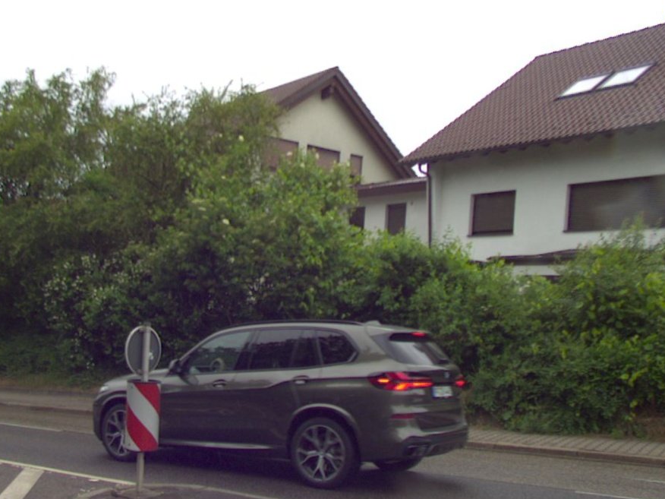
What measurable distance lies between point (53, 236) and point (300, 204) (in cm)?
802

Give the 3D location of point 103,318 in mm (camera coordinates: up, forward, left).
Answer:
(-1732, 19351, 6052)

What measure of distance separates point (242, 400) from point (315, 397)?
97 cm

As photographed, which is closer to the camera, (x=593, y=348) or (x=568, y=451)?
(x=568, y=451)

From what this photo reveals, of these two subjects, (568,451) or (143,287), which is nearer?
(568,451)

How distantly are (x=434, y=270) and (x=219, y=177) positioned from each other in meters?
5.83

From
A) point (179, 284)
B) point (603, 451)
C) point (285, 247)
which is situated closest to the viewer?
point (603, 451)

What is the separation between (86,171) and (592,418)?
15540 millimetres

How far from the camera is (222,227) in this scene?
1731cm

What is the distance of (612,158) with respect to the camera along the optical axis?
2292 cm

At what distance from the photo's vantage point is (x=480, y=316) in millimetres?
15418

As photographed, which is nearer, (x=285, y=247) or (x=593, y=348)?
(x=593, y=348)

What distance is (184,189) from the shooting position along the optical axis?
19085mm

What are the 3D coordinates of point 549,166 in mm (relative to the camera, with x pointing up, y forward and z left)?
(2309, 24303, -6279)

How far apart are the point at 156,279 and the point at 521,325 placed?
839 cm

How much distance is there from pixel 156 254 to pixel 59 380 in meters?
6.03

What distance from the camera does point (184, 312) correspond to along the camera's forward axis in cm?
1852

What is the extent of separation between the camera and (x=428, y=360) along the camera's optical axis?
7.59 metres

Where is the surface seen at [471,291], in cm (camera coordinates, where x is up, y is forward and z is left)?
(-83, 1572, -267)

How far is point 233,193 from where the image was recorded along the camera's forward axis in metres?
18.3

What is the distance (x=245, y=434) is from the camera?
8.29 m

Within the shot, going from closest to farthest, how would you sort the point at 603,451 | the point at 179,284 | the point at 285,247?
the point at 603,451, the point at 285,247, the point at 179,284

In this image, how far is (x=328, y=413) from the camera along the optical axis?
7.79 m
